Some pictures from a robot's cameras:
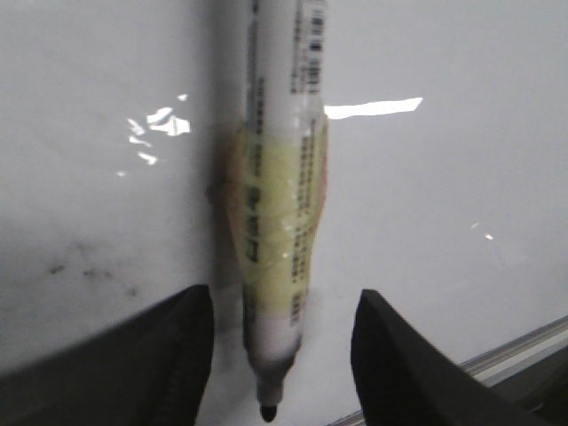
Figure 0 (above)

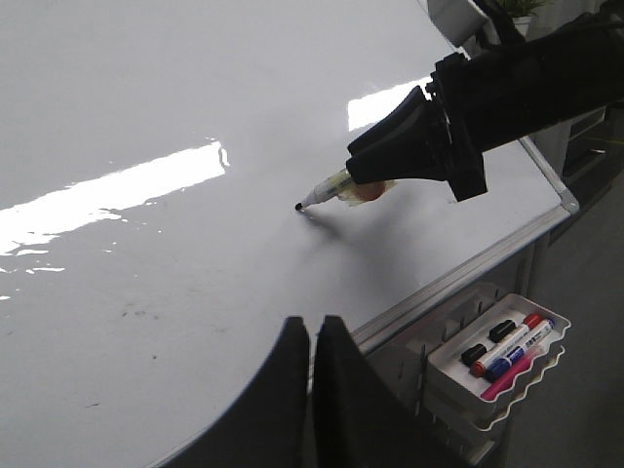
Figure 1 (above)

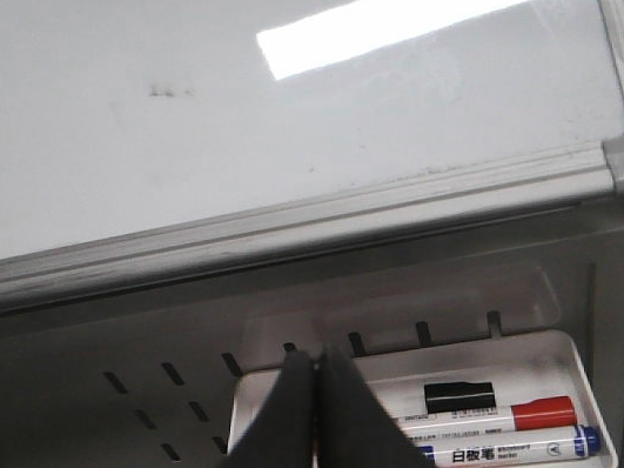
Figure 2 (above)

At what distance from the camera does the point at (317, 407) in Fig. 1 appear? 9.4cm
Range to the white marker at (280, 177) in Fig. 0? 9.3cm
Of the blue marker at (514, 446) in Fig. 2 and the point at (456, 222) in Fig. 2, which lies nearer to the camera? the point at (456, 222) in Fig. 2
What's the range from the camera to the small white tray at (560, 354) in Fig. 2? 32.4cm
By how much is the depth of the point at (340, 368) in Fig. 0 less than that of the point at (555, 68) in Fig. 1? 12.6cm
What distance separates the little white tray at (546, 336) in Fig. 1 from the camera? 61.3cm
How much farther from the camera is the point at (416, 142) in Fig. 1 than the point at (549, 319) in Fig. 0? 9.4cm
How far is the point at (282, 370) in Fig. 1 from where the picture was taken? 8.6cm
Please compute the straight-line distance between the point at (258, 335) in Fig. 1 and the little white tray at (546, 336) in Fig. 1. 43.7cm
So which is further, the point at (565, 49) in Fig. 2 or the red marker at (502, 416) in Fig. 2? the red marker at (502, 416) in Fig. 2
